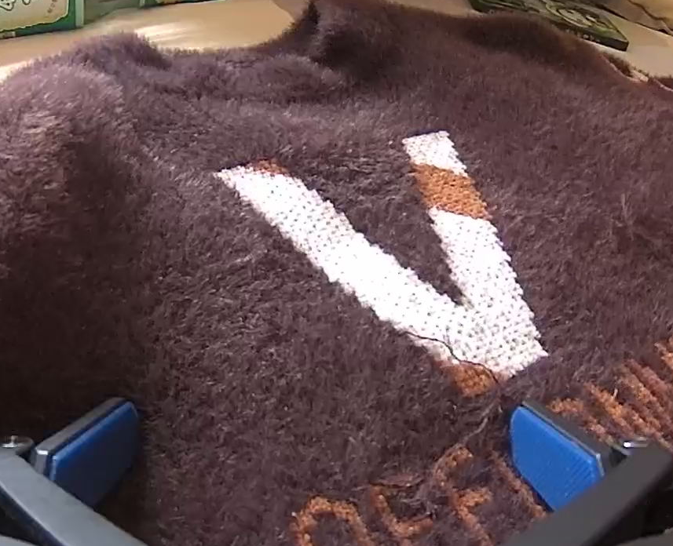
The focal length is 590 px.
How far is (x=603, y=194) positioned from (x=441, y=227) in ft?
0.289

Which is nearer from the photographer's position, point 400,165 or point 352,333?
point 352,333

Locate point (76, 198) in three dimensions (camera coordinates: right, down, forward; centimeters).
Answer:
(-8.1, -2.3, 16.8)

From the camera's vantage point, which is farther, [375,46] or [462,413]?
[375,46]

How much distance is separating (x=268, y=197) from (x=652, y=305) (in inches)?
6.24

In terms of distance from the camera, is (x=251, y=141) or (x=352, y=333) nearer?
(x=352, y=333)

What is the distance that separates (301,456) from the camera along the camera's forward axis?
0.149 m

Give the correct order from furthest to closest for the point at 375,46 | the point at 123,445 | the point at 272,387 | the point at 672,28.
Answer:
1. the point at 672,28
2. the point at 375,46
3. the point at 272,387
4. the point at 123,445

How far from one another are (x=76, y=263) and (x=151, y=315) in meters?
0.029

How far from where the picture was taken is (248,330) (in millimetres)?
176

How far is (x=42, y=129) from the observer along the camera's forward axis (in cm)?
17.6

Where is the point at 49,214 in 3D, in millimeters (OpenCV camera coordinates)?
(-82, -17, 152)

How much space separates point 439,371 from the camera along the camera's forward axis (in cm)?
17.5

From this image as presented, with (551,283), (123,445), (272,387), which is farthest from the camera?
(551,283)

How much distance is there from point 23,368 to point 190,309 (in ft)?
0.200

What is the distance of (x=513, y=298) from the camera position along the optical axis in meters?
0.202

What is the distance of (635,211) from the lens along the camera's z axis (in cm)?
24.0

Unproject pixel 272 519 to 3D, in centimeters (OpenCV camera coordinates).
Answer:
(-1.6, 6.1, 13.5)

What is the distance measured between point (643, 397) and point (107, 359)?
0.552ft

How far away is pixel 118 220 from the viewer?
0.186 meters

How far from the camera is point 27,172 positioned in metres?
0.156

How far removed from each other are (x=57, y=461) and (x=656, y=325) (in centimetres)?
20.3

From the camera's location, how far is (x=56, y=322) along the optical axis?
0.462 ft
